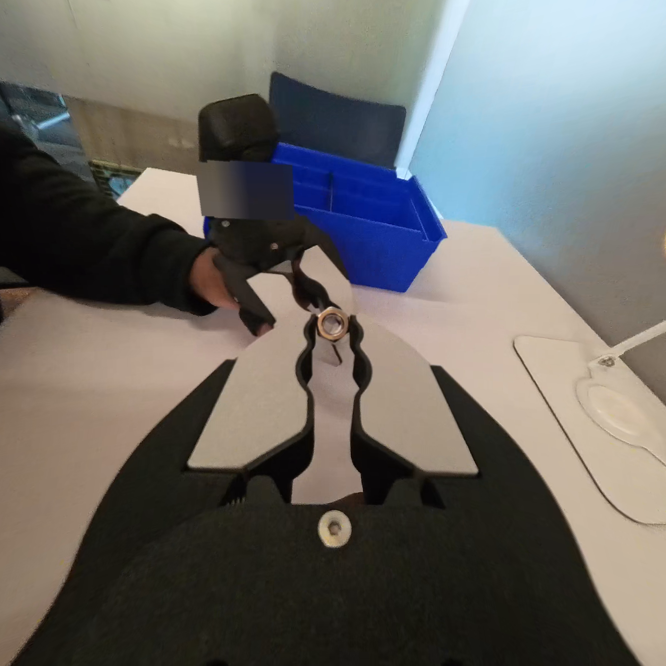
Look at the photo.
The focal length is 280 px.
the surface at (284, 319) range from camera: 202 millimetres
measured depth of the surface at (507, 324): 415 millimetres
measured depth of the surface at (440, 456): 64 millimetres
distance camera to the surface at (278, 269): 233 millimetres
true distance the surface at (618, 196) to the surface at (24, 251): 778 millimetres
